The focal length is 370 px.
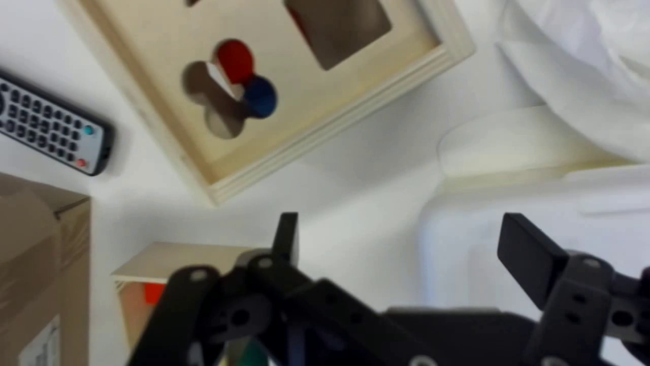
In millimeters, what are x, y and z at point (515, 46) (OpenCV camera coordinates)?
(133, -98, 265)

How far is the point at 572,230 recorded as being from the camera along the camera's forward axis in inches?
10.75

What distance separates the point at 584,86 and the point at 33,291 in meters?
0.44

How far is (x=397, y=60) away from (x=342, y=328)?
11.5cm

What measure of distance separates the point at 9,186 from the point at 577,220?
18.61 inches

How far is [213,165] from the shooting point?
0.18 metres

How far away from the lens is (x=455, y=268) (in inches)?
11.82

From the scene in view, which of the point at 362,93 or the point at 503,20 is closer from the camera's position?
the point at 362,93

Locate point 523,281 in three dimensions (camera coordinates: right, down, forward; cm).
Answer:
(7.4, 3.7, 14.0)

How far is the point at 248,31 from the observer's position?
0.16m

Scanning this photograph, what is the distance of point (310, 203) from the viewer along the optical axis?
32.4 centimetres

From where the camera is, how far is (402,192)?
0.31m

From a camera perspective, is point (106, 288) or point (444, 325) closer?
point (444, 325)

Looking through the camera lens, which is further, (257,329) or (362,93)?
(362,93)

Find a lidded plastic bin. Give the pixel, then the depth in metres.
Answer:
(457, 241), 0.293 metres

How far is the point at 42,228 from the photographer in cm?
29.4

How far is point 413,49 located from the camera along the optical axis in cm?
15.3

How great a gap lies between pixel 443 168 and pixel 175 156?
20.6 cm
